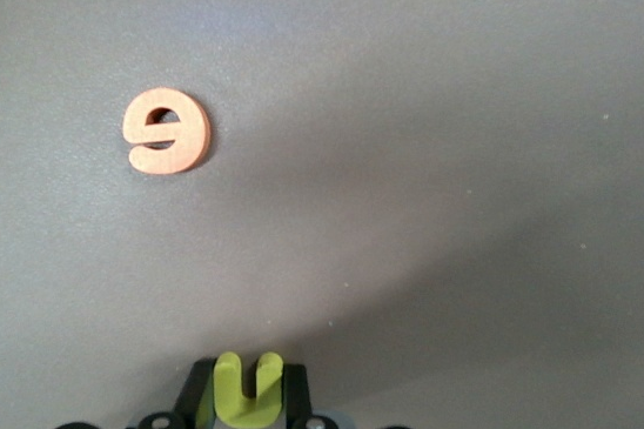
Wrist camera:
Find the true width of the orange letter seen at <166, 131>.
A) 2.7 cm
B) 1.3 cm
A
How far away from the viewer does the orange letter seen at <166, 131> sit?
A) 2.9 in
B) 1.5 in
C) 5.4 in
C
